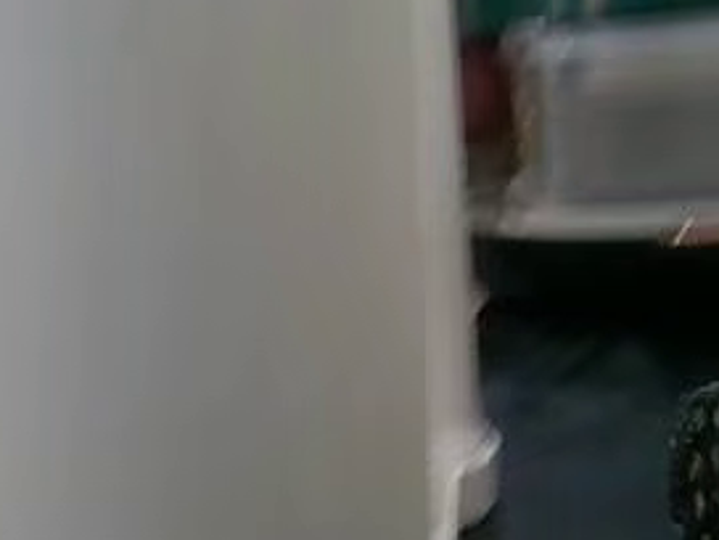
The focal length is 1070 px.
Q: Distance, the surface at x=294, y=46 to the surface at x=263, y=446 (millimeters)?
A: 25 mm
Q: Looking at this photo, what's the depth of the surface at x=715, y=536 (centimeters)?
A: 9.1 cm
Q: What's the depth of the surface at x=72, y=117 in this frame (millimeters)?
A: 61 mm
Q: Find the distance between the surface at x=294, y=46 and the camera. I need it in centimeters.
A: 6.8 cm
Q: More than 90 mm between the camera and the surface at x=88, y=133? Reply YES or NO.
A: NO
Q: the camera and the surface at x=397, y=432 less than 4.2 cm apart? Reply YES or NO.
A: NO
